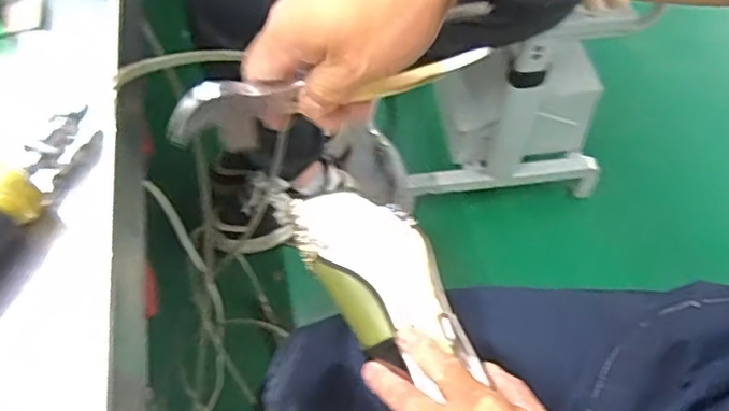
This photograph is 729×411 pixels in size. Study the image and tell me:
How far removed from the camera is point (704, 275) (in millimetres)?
1342

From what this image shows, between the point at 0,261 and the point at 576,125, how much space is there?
3.267 feet

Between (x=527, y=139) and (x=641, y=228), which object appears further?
(x=641, y=228)

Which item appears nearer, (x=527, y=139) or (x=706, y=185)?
(x=527, y=139)

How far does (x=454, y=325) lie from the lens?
45.4cm

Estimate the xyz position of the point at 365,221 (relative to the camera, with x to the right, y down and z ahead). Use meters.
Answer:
(0.000, 0.012, 0.490)

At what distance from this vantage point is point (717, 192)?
1.283m

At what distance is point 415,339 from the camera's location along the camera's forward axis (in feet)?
1.438

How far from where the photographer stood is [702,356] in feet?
1.443

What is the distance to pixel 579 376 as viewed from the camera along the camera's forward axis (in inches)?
18.64

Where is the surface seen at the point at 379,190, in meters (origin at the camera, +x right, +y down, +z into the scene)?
(0.028, -0.028, 1.219)

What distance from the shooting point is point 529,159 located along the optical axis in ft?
3.884

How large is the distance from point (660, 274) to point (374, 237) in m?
1.051

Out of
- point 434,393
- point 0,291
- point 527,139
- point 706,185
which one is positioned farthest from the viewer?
point 706,185

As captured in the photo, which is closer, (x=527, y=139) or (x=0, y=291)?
(x=0, y=291)

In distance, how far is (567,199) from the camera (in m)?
1.267

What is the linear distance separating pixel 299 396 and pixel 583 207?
2.850 ft

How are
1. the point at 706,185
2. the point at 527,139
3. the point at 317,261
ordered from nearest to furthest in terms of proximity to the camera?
1. the point at 317,261
2. the point at 527,139
3. the point at 706,185

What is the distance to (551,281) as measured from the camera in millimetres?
1313

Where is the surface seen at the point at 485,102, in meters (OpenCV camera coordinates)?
(0.207, -0.176, 1.070)

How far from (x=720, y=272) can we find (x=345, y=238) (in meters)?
1.168

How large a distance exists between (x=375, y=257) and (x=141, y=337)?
1.836ft

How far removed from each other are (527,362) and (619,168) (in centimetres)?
86.3
